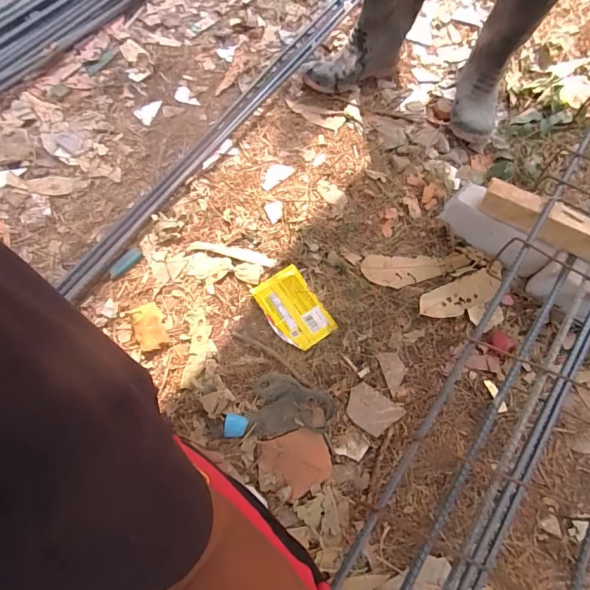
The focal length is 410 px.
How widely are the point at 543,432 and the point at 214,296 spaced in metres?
0.554

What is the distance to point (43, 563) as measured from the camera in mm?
195

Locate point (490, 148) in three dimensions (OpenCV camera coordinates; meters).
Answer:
(0.431, -0.322, 0.898)

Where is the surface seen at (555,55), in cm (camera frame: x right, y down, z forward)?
(65.2, -60.0, 102.2)

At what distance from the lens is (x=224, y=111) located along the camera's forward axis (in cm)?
88.0

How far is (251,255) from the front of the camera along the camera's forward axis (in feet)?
2.485

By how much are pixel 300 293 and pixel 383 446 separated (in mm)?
291

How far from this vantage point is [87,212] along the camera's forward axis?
2.535 ft

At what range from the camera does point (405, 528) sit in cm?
59.8

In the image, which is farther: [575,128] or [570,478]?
[575,128]

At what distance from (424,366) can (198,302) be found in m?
0.411

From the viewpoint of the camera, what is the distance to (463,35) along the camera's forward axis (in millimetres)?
1047

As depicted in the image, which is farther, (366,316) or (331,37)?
(331,37)

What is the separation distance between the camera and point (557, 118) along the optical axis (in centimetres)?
92.2

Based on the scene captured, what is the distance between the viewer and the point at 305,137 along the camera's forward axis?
88.4 cm

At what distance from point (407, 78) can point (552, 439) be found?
0.821 meters

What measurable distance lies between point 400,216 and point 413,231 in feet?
0.130

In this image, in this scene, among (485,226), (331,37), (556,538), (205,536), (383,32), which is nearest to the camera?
(205,536)

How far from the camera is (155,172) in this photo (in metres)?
0.813

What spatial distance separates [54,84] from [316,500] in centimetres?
94.5

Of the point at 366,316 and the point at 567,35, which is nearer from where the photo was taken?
the point at 366,316

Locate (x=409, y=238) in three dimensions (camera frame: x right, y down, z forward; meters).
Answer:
(0.225, -0.110, 0.803)

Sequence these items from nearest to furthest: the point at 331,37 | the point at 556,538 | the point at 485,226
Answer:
the point at 556,538 → the point at 485,226 → the point at 331,37
